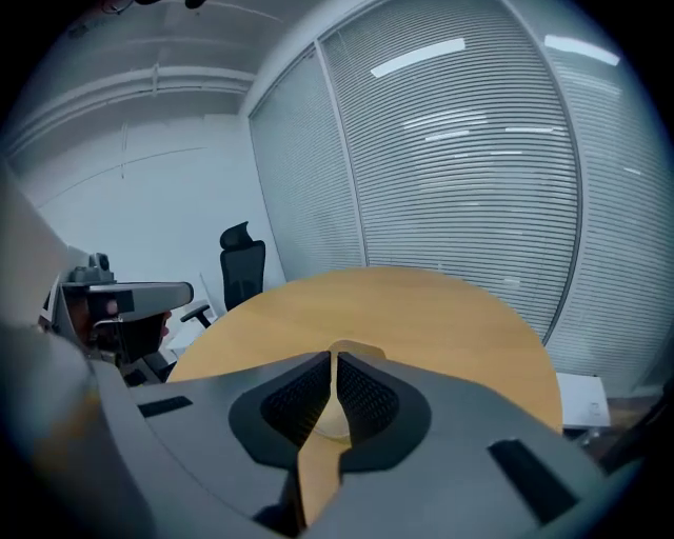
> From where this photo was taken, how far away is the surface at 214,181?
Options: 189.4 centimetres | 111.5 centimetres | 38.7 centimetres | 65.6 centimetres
111.5 centimetres
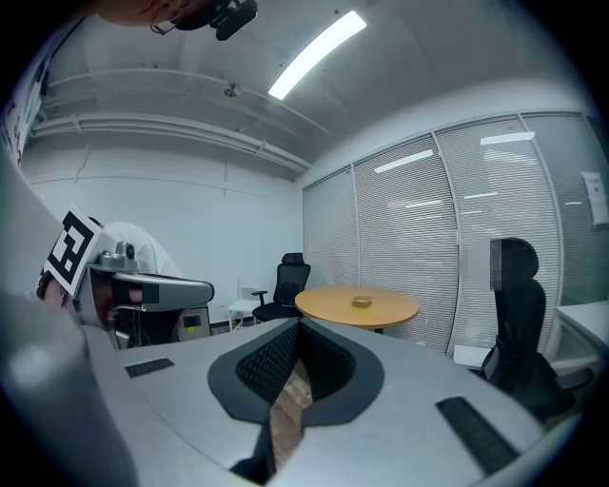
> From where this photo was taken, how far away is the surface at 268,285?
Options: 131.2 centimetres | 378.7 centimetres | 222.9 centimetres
222.9 centimetres
